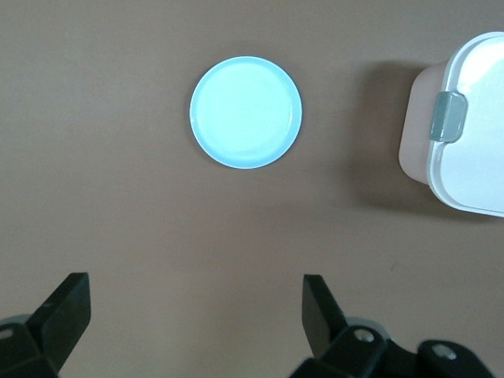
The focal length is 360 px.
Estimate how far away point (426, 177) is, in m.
0.514
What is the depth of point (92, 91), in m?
0.614
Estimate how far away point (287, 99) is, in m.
0.609
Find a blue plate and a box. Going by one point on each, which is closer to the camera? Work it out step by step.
Blue plate: pixel (245, 112), depth ≈ 61.5 cm
Box: pixel (477, 118), depth ≈ 46.9 cm
Compare the depths: 46.9 < 61.5
Closer to the camera: box
